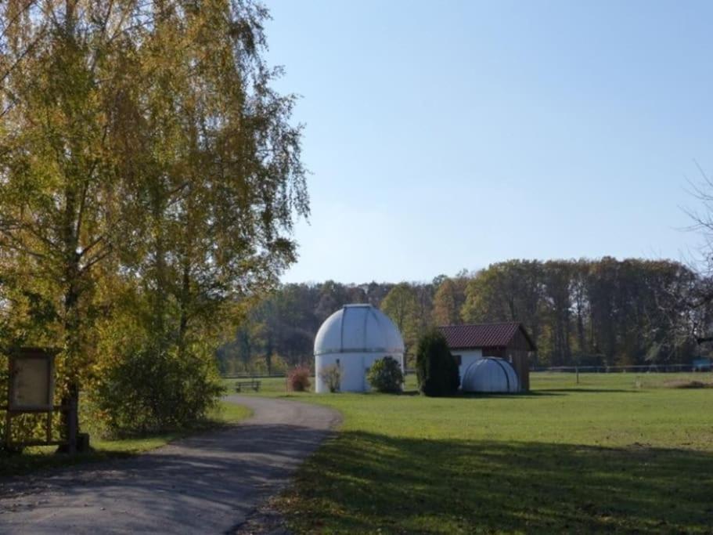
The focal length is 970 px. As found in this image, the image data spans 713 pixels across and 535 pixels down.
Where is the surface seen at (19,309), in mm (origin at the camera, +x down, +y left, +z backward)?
(811, 6473, -18609)

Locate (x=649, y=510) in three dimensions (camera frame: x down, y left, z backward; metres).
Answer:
(3.36, -4.06, -13.44)

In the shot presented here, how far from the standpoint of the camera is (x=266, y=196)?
929 inches

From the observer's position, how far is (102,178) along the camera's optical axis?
1953 centimetres

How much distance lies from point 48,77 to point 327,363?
59.3 meters

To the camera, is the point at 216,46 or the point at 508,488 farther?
the point at 216,46

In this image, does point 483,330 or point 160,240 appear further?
point 483,330

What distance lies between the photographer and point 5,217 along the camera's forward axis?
739 inches

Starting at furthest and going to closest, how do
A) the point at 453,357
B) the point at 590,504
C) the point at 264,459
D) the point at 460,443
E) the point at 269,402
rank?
the point at 453,357 > the point at 269,402 > the point at 460,443 > the point at 264,459 > the point at 590,504

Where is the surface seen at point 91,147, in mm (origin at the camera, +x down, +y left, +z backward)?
(-2400, 5318, -19438)

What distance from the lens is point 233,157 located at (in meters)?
22.3

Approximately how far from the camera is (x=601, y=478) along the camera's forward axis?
16906 mm

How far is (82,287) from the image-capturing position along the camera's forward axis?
20.0 metres

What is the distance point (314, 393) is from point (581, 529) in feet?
189

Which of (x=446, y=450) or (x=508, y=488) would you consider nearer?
(x=508, y=488)

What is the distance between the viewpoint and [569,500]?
47.3ft

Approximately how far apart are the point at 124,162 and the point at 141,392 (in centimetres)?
1071

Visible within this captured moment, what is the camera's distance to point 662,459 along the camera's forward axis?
20.0m

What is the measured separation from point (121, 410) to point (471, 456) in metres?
11.9

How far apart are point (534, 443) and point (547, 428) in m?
6.39

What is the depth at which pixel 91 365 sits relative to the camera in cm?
2145

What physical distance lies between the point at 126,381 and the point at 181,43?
1108 cm

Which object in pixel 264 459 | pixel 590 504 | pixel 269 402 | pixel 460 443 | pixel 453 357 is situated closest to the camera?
pixel 590 504
